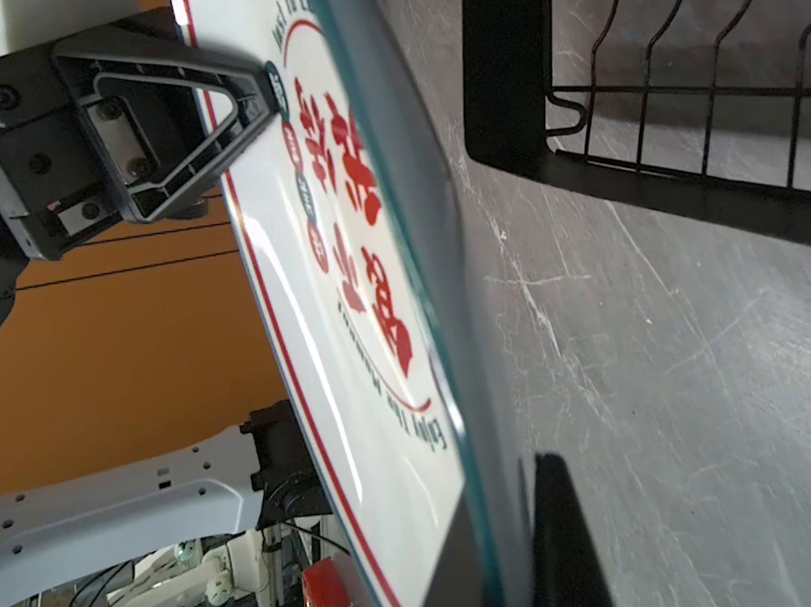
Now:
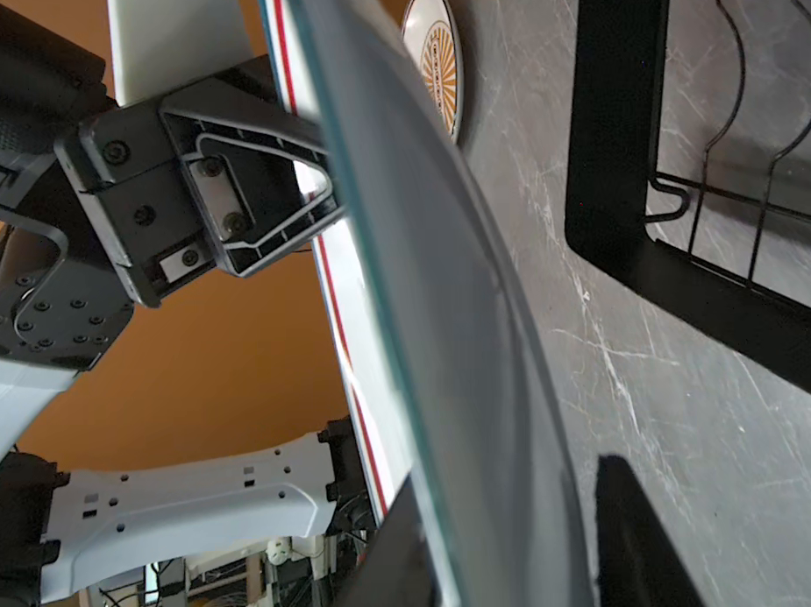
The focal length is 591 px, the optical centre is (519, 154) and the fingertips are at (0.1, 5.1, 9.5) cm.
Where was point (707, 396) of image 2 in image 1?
[617, 299]
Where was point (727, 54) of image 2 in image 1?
out of view
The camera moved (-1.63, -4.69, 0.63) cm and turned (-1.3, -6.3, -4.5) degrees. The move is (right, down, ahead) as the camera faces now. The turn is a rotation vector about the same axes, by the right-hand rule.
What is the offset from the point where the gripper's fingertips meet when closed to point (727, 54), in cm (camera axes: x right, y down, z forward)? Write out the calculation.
Same point in image 1: out of view, so can't triangulate
Depth ≈ 28.8 cm
Right of the camera ≈ 10.2 cm
Down from the camera ≈ -4.5 cm
Offset = (right, down, depth) − fingertips = (10.2, -4.5, 28.8) − (0.1, 5.1, 9.5) = (10.1, -9.6, 19.3) cm
If I closed now, would that point be between the fingertips? no
